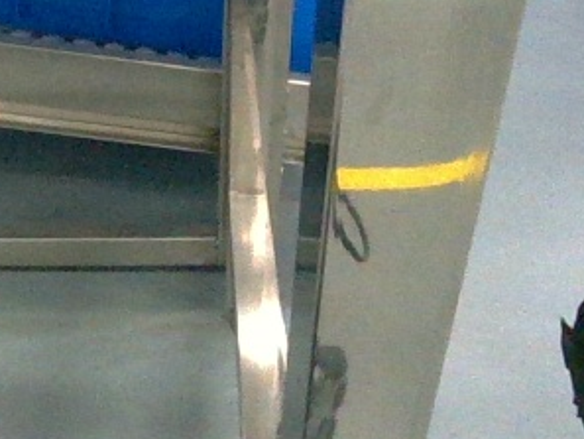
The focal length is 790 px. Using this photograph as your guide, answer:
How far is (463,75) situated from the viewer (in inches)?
7.13

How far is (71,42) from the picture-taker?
0.84 metres

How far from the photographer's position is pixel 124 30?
0.86 m

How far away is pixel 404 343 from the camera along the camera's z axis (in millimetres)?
228

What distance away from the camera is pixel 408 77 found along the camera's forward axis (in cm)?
18.1

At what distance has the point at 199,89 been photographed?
0.84 metres

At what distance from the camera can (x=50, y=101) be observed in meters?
0.83

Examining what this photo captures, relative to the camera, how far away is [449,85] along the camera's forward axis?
18.2 cm

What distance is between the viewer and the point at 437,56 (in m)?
0.18
